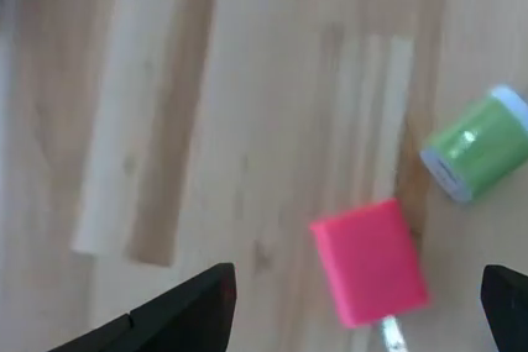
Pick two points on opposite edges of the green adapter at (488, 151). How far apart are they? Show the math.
True size ≈ 2.7 cm
Opposite edges: (461, 116), (507, 174)
Size in the image = √((507 - 461)² + (174 - 116)²) = 74 px
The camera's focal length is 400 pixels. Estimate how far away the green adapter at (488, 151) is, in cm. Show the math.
Depth = focal length · true size / size in the image = 400 · 2.7 / 74 = 14.6 cm
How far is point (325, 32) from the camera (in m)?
0.17
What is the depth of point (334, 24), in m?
0.17
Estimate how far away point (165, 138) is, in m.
0.17
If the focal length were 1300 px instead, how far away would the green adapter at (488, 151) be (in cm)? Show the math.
Depth = focal length · true size / size in the image = 1300 · 2.7 / 74 = 47.4 cm
